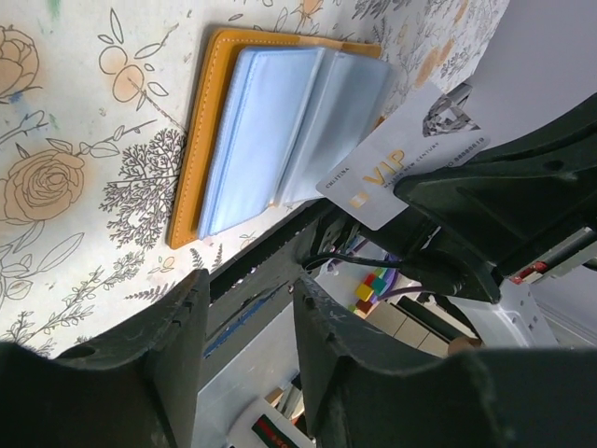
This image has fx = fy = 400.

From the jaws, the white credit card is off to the right as seen in the photo.
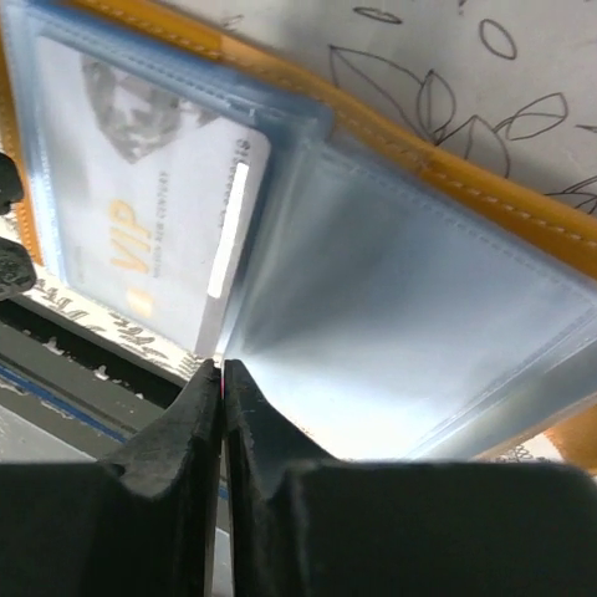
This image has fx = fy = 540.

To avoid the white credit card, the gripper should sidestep right.
